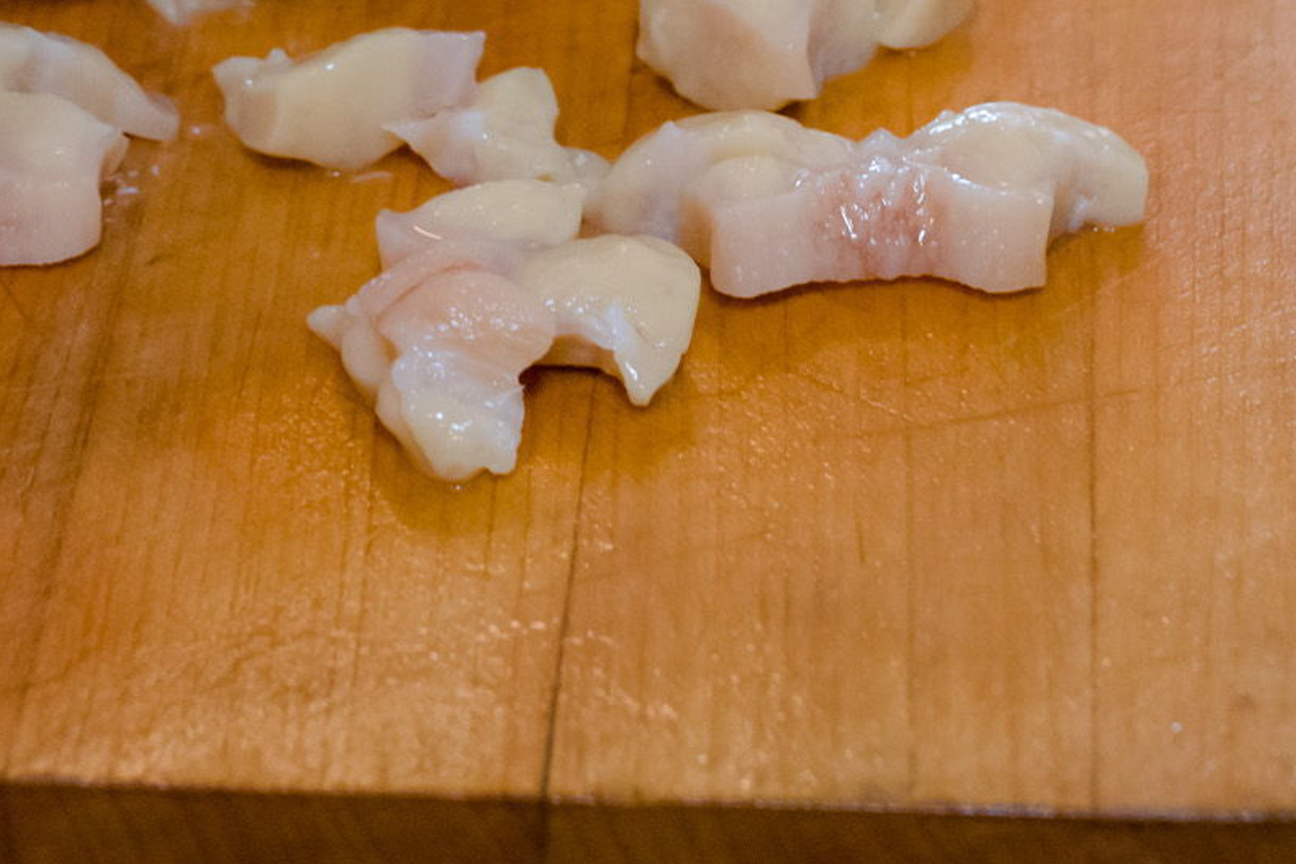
1. The chopped geoduck piece at (874, 199) and the spot at pixel (20, 88): distance, in inches?
They're about 4.4 in apart.
2. For this image, determine the depth of the spot at pixel (246, 630). Give it in inches.
Approximately 19.7 in.
3. Camera-to-chopped geoduck piece at (874, 199) range, in inches?
It's roughly 20.9 in from the lens.
4. Find the distance between the spot at pixel (1245, 108) and the spot at pixel (16, 324). Give it in inches.
Best guess: 6.2 in.
5. Give the depth of the spot at pixel (16, 324) relative to the camera. Give it in inches.
The depth is 21.1 in.
6. From this vantage point, how far off is the spot at pixel (1245, 108), in inches?
Looks like 22.0 in.
7. Less than 40 in from the camera: is that where the spot at pixel (20, 88) is?
yes
